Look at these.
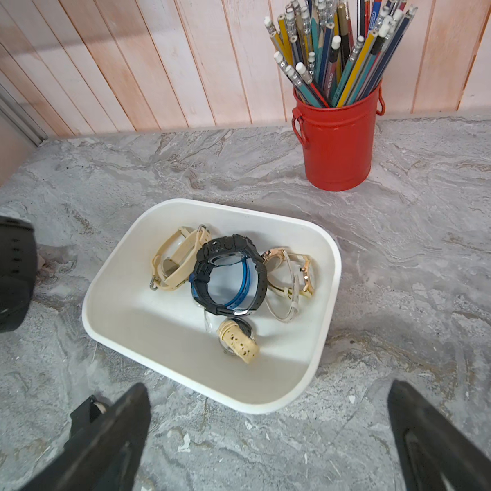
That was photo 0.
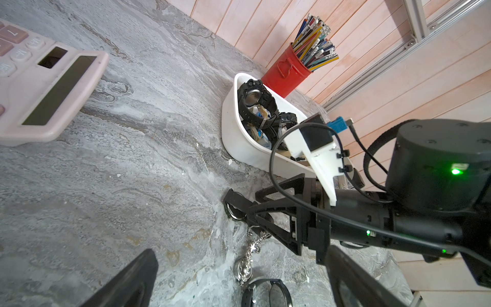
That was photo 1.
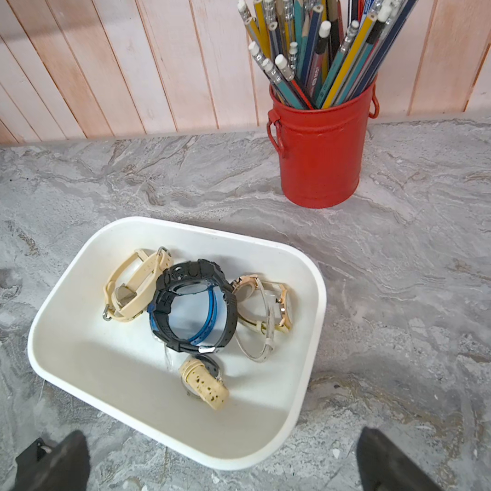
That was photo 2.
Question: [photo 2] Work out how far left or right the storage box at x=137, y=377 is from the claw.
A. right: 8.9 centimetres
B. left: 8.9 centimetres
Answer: B

